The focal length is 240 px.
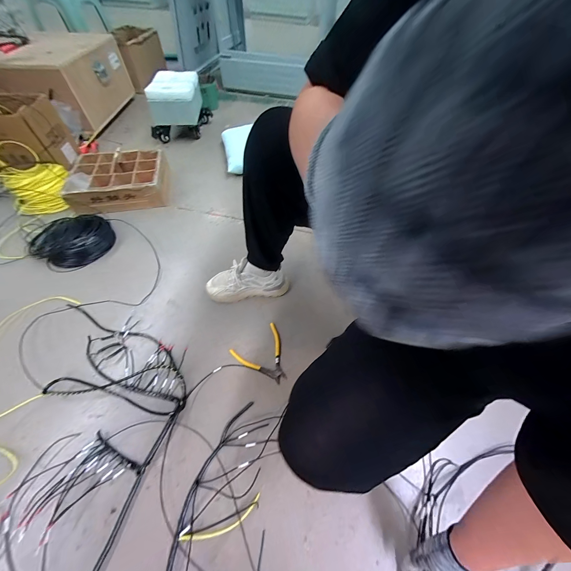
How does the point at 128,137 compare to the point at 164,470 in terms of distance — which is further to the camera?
the point at 128,137

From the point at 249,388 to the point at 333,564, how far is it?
1.159 feet

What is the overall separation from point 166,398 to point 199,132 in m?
1.277

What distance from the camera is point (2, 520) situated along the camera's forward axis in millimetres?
458

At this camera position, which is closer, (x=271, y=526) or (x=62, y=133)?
(x=271, y=526)

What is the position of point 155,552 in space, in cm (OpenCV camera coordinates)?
(-23.8, 48.8, 44.0)

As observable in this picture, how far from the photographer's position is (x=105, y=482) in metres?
0.491

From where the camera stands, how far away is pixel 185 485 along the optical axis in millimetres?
495

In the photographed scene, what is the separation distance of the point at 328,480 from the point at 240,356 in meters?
0.394

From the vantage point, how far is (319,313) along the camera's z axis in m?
0.695

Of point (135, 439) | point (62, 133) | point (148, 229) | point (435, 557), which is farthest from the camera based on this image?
point (62, 133)

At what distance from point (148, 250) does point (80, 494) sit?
64.0cm

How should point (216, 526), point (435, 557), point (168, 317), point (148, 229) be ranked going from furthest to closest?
point (148, 229), point (168, 317), point (216, 526), point (435, 557)

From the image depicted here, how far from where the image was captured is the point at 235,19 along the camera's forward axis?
172.6 centimetres

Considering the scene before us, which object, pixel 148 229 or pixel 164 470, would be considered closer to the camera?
pixel 164 470

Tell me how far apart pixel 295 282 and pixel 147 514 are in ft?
1.985

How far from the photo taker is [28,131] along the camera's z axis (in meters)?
0.933

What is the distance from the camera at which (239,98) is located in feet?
5.395

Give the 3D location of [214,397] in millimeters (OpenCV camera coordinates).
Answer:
(-174, 275, 593)

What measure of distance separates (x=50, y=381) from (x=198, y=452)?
394 millimetres

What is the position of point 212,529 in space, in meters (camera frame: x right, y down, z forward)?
(-0.140, 0.467, 0.460)

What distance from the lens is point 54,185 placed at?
2.935 ft

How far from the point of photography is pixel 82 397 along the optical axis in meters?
0.584
